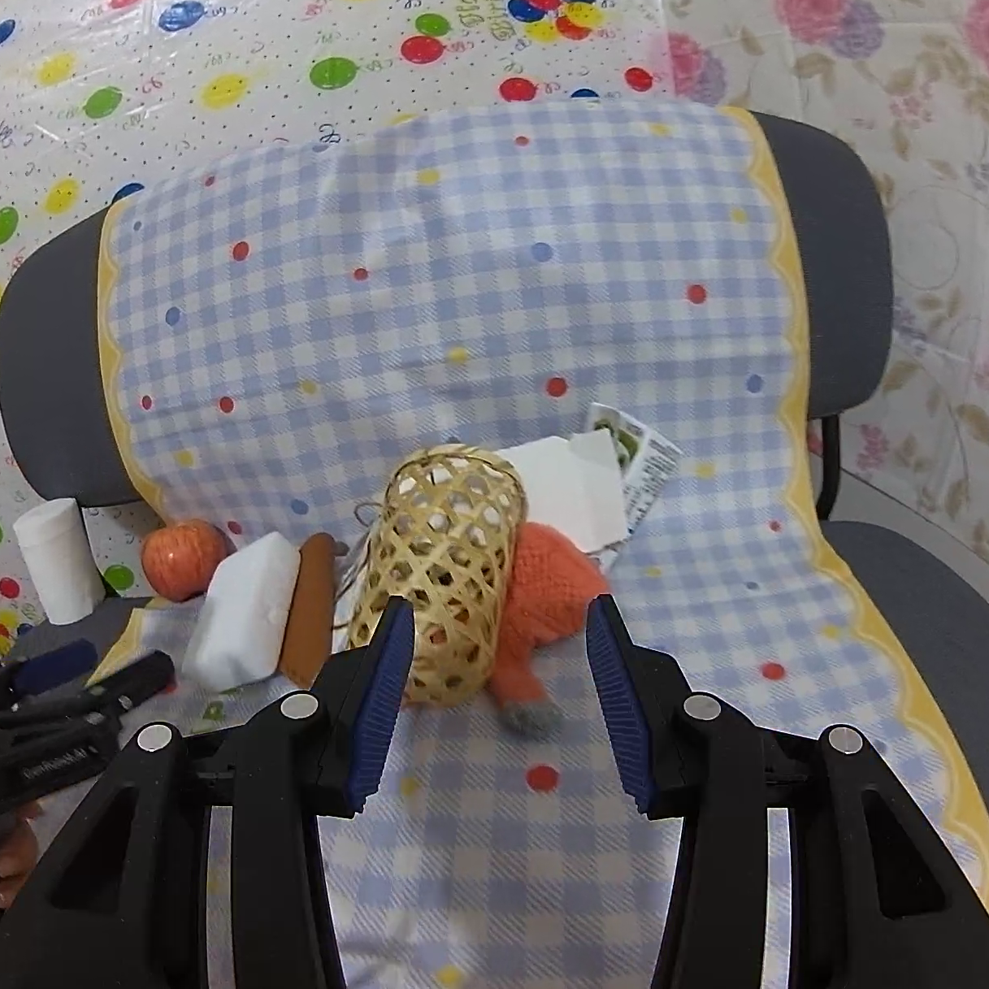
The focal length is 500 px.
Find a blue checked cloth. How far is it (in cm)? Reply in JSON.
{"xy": [309, 315], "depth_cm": 31.7}
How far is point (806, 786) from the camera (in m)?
0.060
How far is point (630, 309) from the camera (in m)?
0.333
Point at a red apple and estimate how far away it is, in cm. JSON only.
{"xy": [182, 557], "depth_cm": 34.7}
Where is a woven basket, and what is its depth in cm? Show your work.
Location: (440, 550)
Edges: (366, 558), (506, 587)
Apparent size = sqrt((506 - 366)^2 + (587 - 558)^2) = 143 px
Physical size ≈ 7.4 cm
Depth = focal length * physical size / apparent size = 500 * 7.4 / 143 = 25.9 cm
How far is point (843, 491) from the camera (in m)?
0.518
